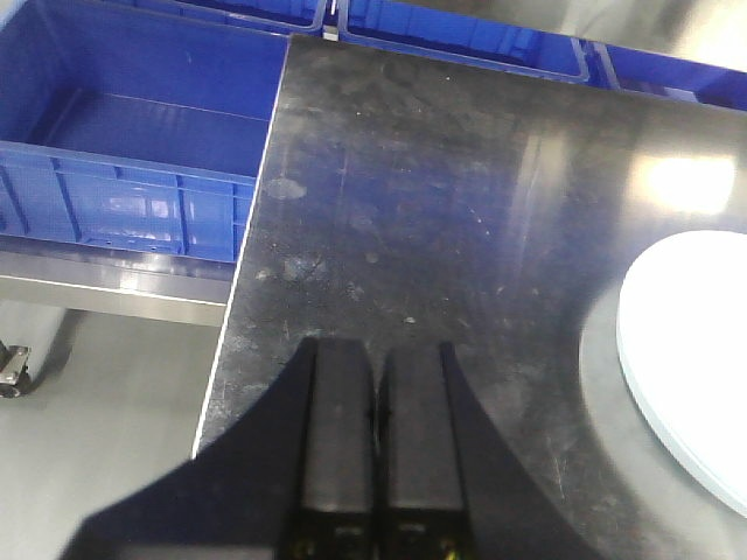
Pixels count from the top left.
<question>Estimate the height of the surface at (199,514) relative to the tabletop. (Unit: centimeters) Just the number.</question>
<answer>17.9</answer>
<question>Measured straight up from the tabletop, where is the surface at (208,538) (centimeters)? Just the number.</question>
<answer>18.3</answer>
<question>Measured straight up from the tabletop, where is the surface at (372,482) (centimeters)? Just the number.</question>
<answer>16.8</answer>
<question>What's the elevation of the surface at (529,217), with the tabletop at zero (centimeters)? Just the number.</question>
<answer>0.0</answer>
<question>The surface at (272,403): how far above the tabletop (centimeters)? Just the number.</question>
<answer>16.2</answer>
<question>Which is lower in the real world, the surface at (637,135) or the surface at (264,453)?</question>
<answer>surface at (637,135)</answer>
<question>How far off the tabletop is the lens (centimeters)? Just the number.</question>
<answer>24.9</answer>
